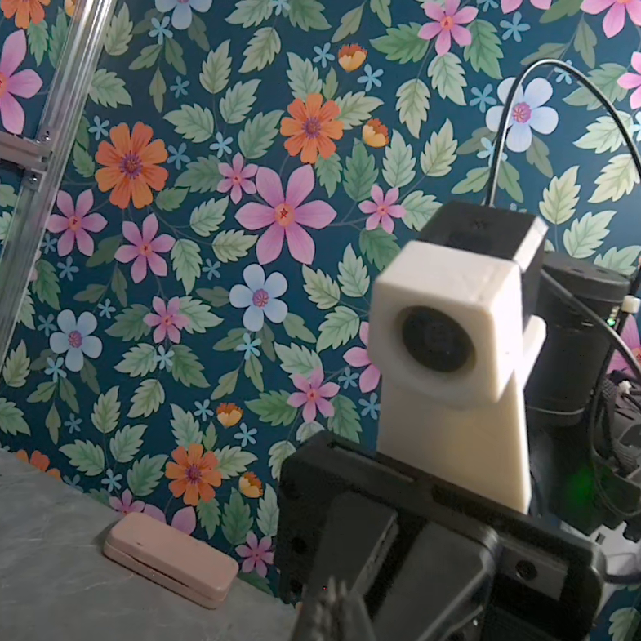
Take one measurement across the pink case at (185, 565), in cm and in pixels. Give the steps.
True span ≈ 16.5 cm
Edge pixels: (112, 528), (230, 588)
Span in pixels = √((230 − 112)² + (588 − 528)²) = 132 px
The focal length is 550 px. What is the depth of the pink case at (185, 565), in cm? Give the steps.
Depth = focal length × true span / span in pixels = 550 × 16.5 / 132 = 68.8 cm
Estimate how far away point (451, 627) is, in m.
0.14
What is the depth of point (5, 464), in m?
0.78
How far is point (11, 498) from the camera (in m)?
0.71
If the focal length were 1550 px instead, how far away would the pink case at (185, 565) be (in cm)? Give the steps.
Depth = focal length × true span / span in pixels = 1550 × 16.5 / 132 = 193.8 cm
